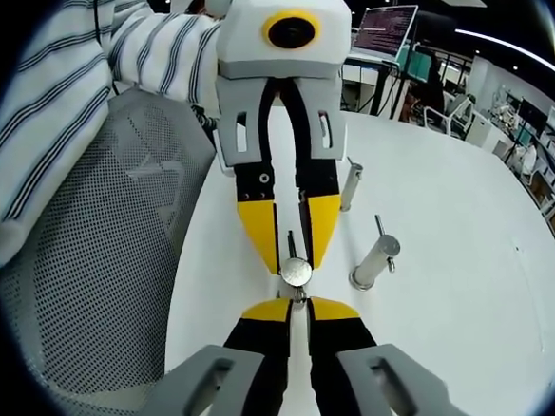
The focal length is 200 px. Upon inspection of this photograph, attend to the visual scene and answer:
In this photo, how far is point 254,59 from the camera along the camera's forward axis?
9.0cm

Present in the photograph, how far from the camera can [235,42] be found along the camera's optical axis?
7.9 centimetres

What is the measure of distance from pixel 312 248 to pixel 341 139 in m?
0.071

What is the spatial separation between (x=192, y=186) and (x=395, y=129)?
1.650ft

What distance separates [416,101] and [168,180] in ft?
7.495

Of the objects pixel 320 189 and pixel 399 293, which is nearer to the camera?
pixel 320 189

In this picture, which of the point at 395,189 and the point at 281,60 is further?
the point at 395,189

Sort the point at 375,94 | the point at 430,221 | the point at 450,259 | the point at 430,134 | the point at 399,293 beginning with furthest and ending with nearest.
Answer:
the point at 375,94, the point at 430,134, the point at 430,221, the point at 450,259, the point at 399,293

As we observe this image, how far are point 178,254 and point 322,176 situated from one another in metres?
0.206

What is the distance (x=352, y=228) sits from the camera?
222 millimetres

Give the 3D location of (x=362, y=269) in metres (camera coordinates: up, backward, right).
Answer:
(-0.054, -0.159, 0.074)

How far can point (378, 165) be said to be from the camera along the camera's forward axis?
0.314 metres

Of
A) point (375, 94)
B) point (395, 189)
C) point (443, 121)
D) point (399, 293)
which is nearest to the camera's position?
point (399, 293)

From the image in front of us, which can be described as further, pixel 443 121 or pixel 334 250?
pixel 443 121

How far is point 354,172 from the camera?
7.82 inches

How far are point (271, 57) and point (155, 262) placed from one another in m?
0.227

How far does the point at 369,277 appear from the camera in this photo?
0.512 ft

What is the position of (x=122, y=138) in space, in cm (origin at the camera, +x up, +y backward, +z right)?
(8.3, -17.6, -18.6)

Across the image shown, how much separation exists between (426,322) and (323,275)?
0.409 ft

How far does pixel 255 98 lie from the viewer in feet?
0.367

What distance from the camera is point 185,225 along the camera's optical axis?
0.255 m

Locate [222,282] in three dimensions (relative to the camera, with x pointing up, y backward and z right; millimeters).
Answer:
(-70, -177, -52)

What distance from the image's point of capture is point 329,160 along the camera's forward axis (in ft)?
0.383
